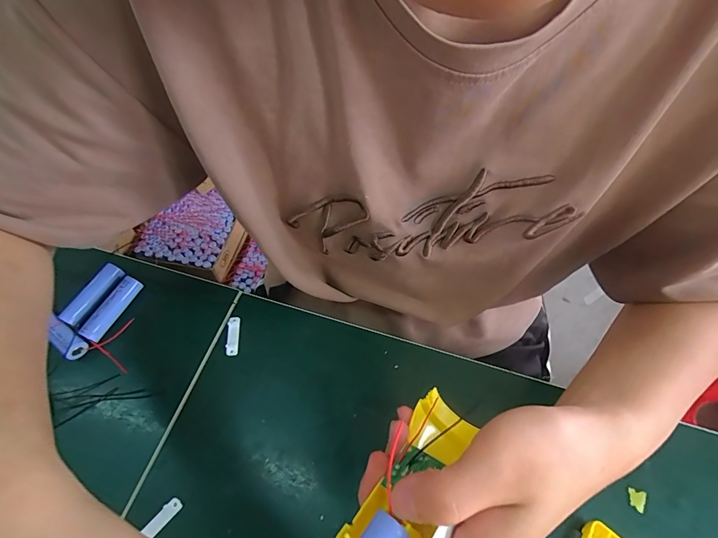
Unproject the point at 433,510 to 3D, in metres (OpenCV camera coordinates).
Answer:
(0.030, 0.098, 0.151)

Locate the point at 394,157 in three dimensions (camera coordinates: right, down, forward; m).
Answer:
(0.022, -0.069, 0.231)

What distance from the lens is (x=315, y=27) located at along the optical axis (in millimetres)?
179

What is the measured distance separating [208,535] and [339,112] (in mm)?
308

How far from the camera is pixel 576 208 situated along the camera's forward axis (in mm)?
234

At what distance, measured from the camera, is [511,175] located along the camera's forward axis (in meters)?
0.233

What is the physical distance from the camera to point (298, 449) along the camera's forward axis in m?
0.306

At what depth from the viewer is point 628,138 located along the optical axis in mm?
198

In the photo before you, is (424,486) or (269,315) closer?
(424,486)

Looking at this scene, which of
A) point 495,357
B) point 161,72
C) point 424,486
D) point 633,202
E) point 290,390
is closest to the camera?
point 424,486

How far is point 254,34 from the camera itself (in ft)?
0.598

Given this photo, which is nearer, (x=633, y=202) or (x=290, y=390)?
(x=633, y=202)

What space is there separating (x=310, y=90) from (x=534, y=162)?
13.9 cm

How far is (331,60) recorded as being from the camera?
186 millimetres

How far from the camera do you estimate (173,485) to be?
289 mm

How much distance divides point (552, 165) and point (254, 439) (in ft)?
0.983

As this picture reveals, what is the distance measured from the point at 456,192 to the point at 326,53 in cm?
11.6

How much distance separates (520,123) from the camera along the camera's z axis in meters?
0.207

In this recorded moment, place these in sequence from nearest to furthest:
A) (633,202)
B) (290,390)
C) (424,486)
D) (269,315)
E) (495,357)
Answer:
(424,486) → (633,202) → (290,390) → (269,315) → (495,357)

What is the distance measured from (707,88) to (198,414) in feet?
1.313

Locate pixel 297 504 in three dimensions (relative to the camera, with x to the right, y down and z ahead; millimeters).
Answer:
(-47, 181, 286)

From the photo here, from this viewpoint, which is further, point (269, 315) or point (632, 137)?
point (269, 315)

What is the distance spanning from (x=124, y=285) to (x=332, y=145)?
26.5 centimetres
